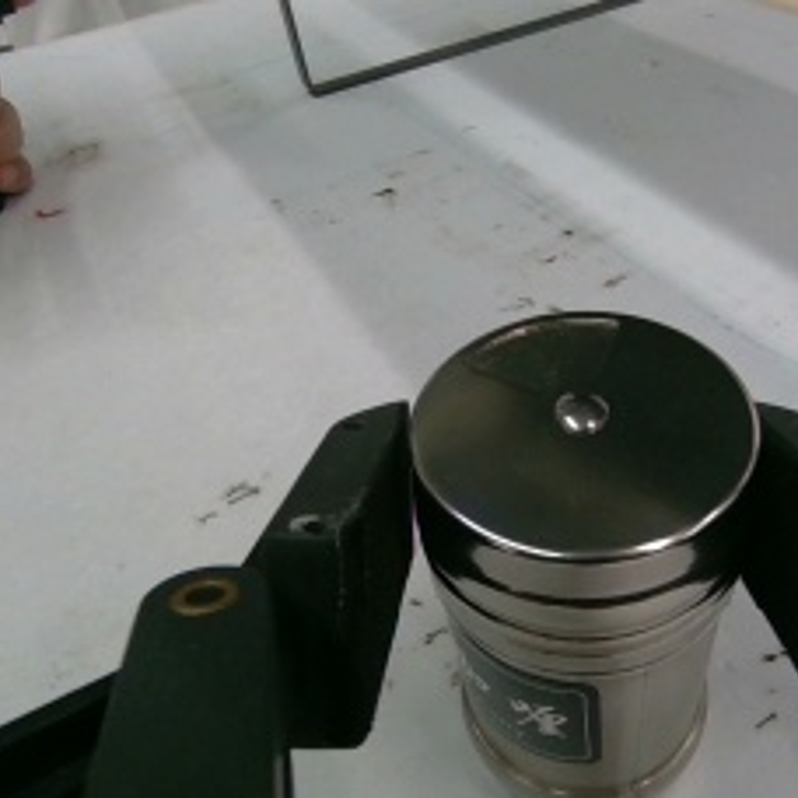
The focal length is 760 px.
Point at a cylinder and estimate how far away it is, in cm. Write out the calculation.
Pixel: (582, 421)
Endpoints: (432, 567), (736, 567)
Span in pixels = 736 - 432 = 304 px
True span ~ 3.3 cm
Distance = focal length * true span / span in pixels = 760 * 3.3 / 304 = 8.2 cm
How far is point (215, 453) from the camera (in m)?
0.199
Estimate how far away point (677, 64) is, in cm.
35.6
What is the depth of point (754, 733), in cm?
13.8
